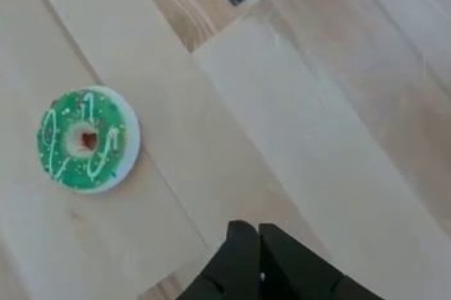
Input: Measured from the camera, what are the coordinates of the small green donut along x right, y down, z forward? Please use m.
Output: [-0.058, -0.019, 0.190]
